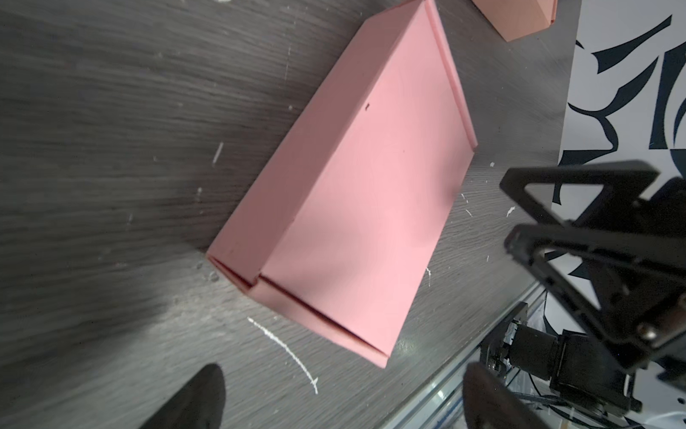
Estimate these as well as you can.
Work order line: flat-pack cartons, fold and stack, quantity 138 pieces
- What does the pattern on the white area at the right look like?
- It has bold, black, curved shapes on a white background.
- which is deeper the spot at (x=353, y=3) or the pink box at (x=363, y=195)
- the spot at (x=353, y=3)
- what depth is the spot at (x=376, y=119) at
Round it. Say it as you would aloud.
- thirteen centimetres
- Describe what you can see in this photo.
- A pink box lies on a scuffed, dark tabletop, with part of another pinkish object near the top edge. On the right are a black open-framed mechanical part, some dark equipment with cables, and a black and white patterned area. Two dark, blurry shapes poke in along the bottom edge.
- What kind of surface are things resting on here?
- A dark grey, wood-grained tabletop
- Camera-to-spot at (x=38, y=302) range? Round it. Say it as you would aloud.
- nine centimetres
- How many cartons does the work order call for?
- The work order calls for 138 pieces.
